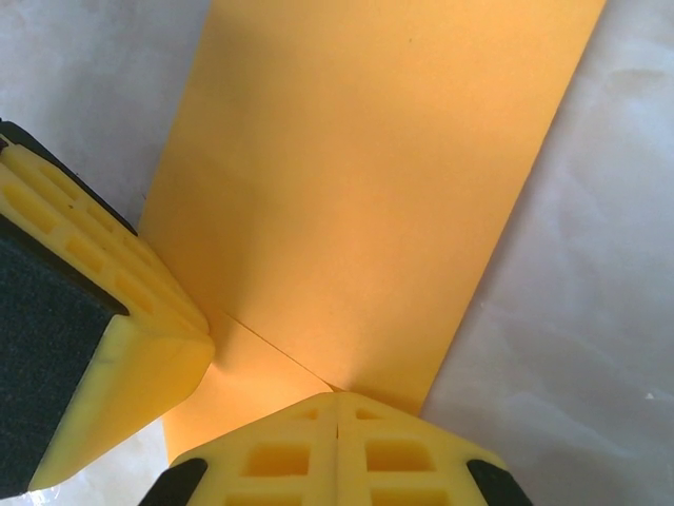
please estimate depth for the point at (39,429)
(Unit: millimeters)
Approx. 64 mm
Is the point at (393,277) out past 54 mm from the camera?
Yes
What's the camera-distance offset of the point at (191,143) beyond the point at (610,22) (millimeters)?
Approx. 39 mm
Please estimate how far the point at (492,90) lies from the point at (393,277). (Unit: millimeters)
Approx. 45 mm
